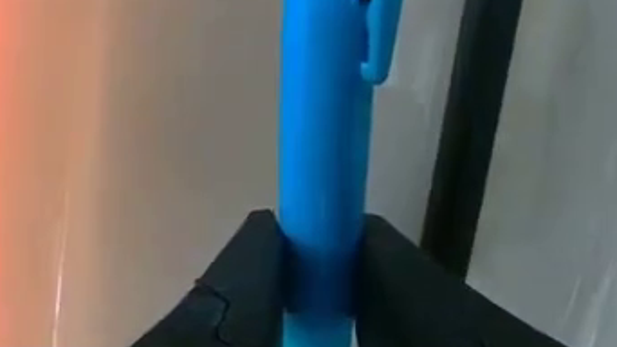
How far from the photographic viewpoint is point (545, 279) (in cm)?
12.8

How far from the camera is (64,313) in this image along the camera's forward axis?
0.129m

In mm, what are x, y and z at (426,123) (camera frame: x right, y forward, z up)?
(24, 119, 10)

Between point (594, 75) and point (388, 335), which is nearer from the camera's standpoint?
point (388, 335)

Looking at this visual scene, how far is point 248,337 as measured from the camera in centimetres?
6.4

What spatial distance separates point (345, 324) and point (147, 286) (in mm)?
50

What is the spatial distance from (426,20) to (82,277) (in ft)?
0.299

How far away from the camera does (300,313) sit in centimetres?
9.8

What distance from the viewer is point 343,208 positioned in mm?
93

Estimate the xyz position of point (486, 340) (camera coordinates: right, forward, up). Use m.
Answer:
(0.019, 0.064, -0.018)

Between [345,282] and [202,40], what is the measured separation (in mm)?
55

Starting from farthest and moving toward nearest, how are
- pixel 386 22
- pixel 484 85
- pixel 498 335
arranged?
pixel 484 85 > pixel 386 22 > pixel 498 335

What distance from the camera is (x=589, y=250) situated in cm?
12.6

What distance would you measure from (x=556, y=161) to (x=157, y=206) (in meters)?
0.083

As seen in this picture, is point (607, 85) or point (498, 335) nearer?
point (498, 335)

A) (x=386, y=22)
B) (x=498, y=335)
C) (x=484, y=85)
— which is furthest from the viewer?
(x=484, y=85)

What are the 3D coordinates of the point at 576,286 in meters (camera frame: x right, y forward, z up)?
(0.057, 0.128, -0.024)

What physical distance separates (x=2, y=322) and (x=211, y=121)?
0.065m

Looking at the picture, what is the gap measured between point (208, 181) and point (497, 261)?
2.49 inches

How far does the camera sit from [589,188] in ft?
0.404

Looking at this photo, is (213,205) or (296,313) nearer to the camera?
(296,313)

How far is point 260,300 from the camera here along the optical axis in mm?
73

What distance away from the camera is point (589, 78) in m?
0.117
